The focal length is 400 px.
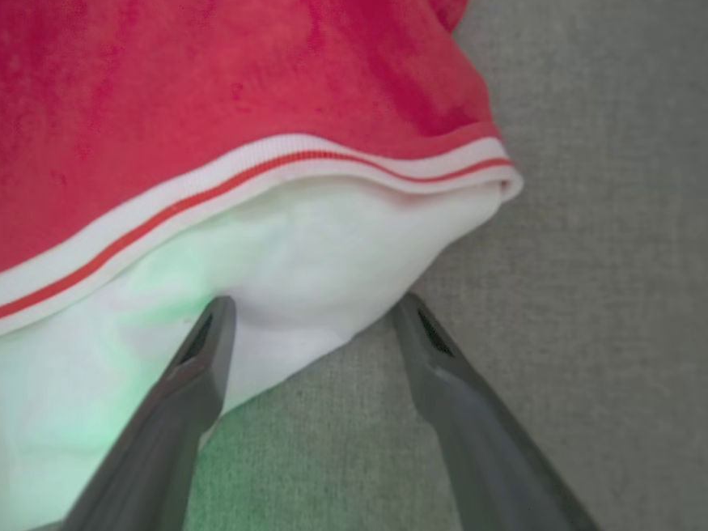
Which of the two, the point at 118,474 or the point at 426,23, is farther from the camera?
the point at 426,23

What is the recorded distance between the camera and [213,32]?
0.357ft

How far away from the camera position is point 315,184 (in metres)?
0.102

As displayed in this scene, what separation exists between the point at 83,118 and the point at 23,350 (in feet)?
0.239

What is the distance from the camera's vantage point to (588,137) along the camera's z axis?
0.380ft

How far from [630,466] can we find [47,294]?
16.7 cm

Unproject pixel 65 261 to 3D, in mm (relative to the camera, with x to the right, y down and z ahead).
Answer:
(-84, -1, 110)

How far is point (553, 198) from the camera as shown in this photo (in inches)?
4.50

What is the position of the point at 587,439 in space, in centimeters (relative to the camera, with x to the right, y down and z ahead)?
(6.0, 4.5, 11.0)

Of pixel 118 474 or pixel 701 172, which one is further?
pixel 701 172

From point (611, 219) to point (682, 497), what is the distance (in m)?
0.074

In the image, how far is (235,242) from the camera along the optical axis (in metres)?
0.104

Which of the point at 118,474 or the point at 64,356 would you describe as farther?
the point at 64,356

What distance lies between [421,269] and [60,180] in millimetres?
109

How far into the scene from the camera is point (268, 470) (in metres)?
0.113

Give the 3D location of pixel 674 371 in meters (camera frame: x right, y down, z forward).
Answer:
(0.084, 0.028, 0.112)

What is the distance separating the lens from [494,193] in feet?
0.333

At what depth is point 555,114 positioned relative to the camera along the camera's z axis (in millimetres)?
116

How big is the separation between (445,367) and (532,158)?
0.069 metres

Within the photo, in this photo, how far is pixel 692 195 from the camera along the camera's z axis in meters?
0.115
